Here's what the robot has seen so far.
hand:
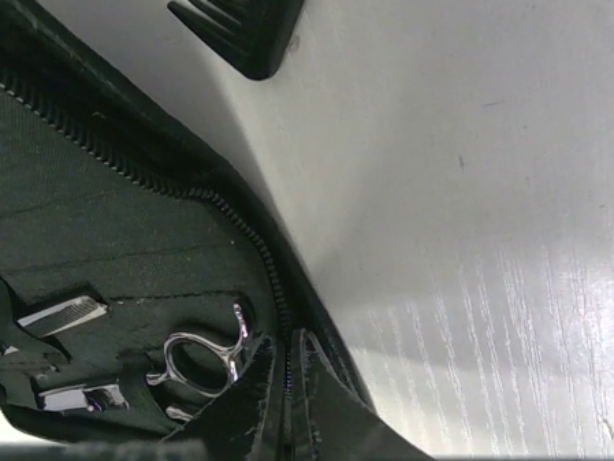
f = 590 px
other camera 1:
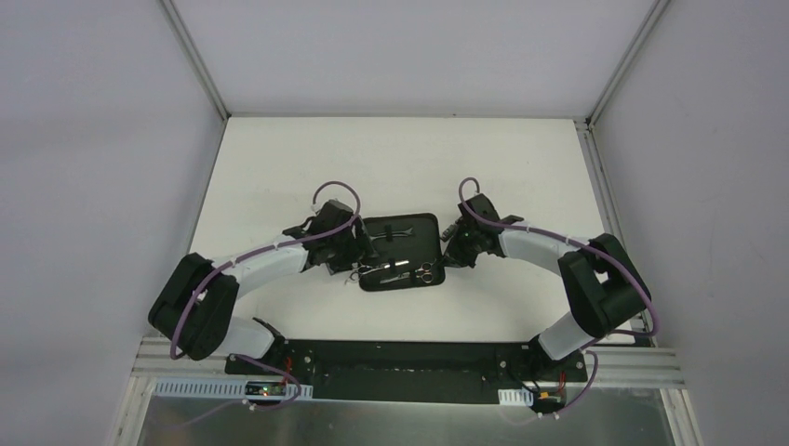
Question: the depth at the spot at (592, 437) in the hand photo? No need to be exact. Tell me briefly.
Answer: Maybe 5 in.

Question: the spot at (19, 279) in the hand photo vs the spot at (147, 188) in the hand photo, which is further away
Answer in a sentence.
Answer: It's the spot at (19, 279) in the hand photo.

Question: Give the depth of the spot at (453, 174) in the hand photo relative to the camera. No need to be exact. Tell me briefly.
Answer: Looks like 4 in.

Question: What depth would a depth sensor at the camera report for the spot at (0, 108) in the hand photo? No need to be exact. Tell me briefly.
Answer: Somewhere near 5 in.

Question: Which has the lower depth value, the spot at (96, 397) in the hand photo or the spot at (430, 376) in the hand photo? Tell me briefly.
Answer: the spot at (430, 376) in the hand photo

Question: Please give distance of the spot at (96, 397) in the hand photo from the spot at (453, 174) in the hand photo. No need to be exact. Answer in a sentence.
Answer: My estimate is 6 in.

